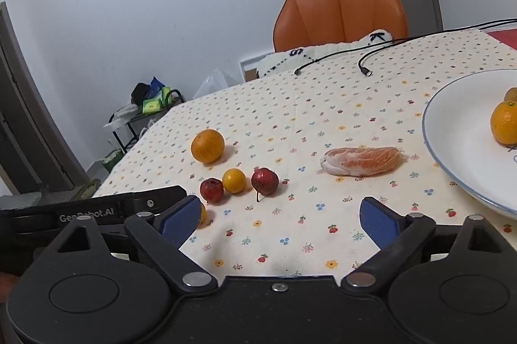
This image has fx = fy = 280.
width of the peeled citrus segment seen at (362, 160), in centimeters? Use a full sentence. For the peeled citrus segment seen at (362, 160), the width is 2.6 centimeters.
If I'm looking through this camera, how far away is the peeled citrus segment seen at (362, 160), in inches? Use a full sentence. The range from the camera to the peeled citrus segment seen at (362, 160) is 9.0 inches.
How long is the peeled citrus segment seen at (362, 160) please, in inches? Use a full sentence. A ruler laid along the peeled citrus segment seen at (362, 160) would read about 2.9 inches.
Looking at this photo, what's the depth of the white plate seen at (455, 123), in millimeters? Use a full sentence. The depth of the white plate seen at (455, 123) is 220 millimeters.
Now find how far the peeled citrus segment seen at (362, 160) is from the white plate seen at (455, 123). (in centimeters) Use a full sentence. The direct distance between the white plate seen at (455, 123) and the peeled citrus segment seen at (362, 160) works out to 9.7 centimeters.
